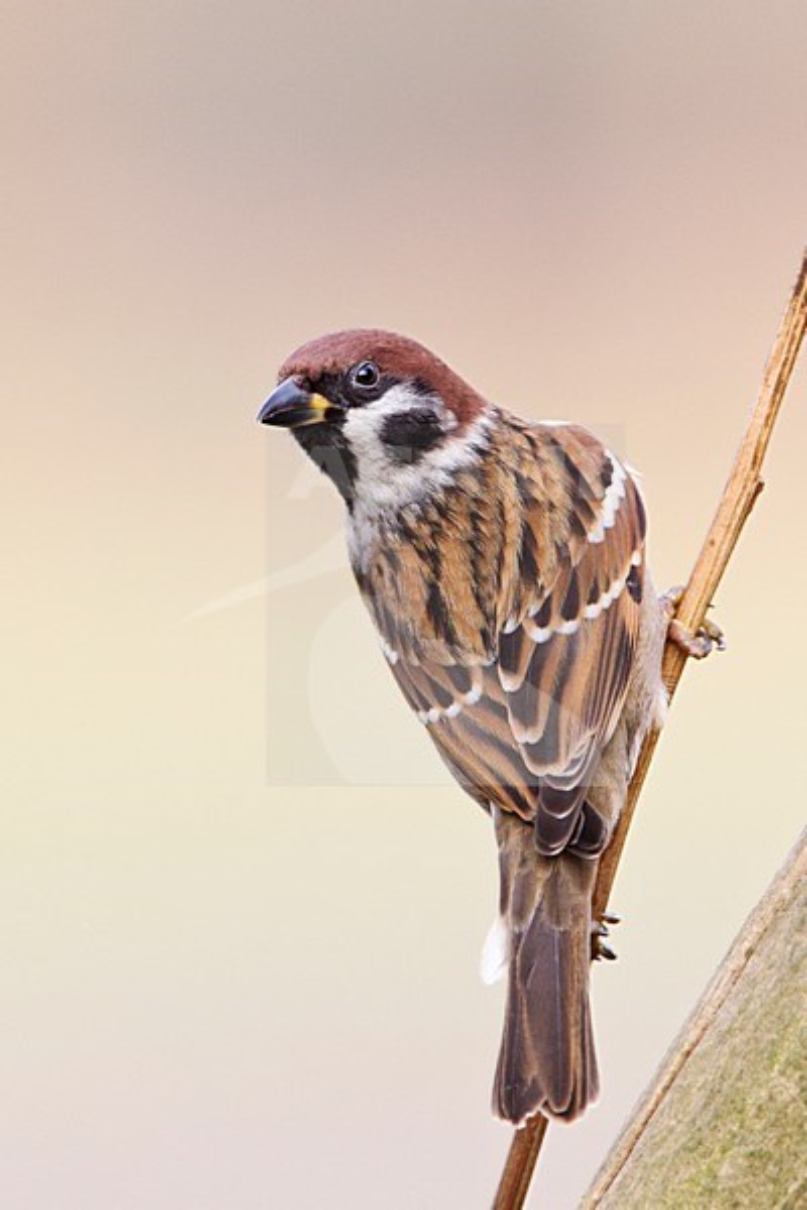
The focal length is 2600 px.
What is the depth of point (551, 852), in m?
0.386
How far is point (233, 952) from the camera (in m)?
0.394
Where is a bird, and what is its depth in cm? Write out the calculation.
Pixel: (501, 650)
Opposite edges: (416, 341), (598, 1092)
Apparent size = √((598 − 416)² + (1092 − 341)²) = 773 px
Real size ≈ 12.3 cm
Depth = focal length × real size / apparent size = 2600 × 12.3 / 773 = 41.4 cm
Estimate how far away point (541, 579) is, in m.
0.432
